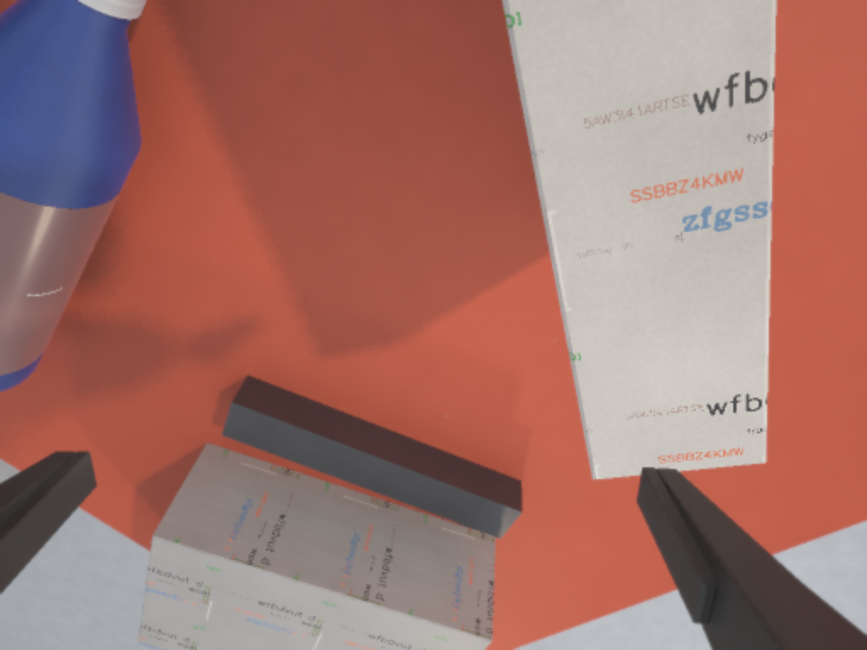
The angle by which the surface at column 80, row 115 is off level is 51°.
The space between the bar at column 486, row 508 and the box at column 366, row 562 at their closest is 1.0 inches.
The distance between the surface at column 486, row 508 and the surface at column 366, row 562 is 2.8 inches.
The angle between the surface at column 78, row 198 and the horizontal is 58°.
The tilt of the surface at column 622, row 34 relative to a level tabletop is 0°.
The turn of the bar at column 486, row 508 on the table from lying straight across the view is 23°.
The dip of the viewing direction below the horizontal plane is 56°.
